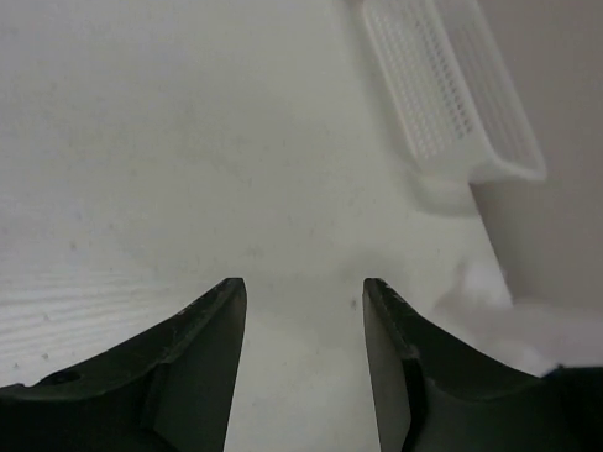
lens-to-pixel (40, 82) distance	30 centimeters
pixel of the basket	(456, 69)
